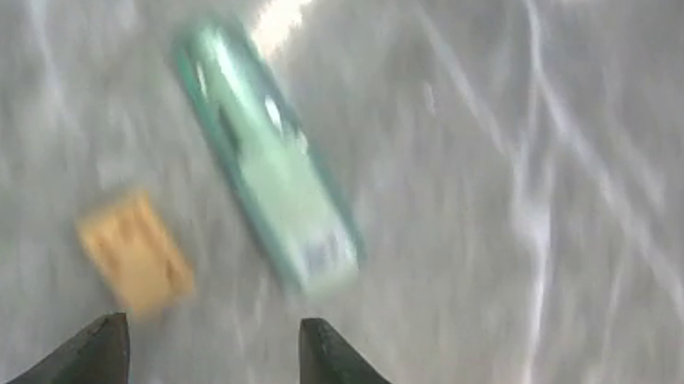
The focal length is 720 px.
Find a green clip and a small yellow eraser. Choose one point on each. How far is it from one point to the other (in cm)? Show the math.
Green clip: pixel (269, 158), depth: about 20.4 cm
Small yellow eraser: pixel (132, 249), depth: about 20.6 cm
Difference across the image: about 4.7 cm
Depth difference = 20.6 - 20.4 = 0.2 cm
Total distance = sqrt(difference across the image^2 + depth difference^2) = sqrt(4.7^2 + 0.2^2) = 4.7 cm
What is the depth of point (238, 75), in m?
0.200
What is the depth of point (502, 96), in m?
0.223
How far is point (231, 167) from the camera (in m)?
0.208
